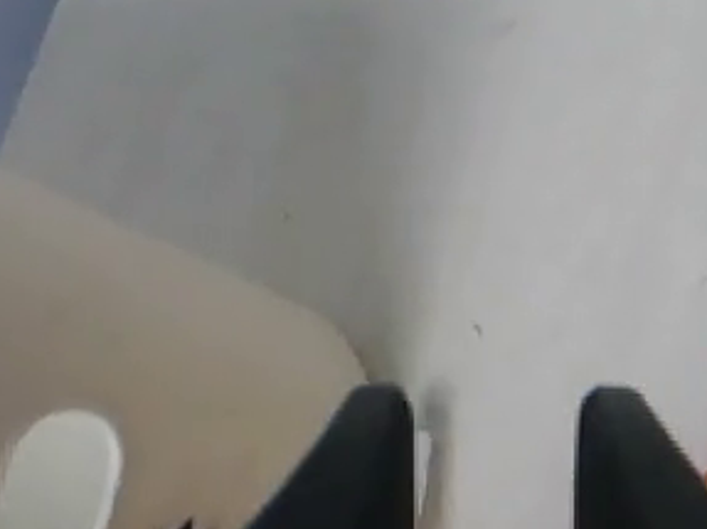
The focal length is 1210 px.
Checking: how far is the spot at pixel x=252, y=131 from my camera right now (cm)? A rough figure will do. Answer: Approximately 41 cm.
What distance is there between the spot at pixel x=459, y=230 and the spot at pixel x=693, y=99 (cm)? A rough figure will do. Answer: Approximately 8 cm.
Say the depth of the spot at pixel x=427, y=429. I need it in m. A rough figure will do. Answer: Approximately 0.33 m.
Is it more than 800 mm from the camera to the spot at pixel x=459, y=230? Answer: No.
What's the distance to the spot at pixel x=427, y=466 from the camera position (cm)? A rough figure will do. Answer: Approximately 32 cm.
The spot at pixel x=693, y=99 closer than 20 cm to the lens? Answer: No.
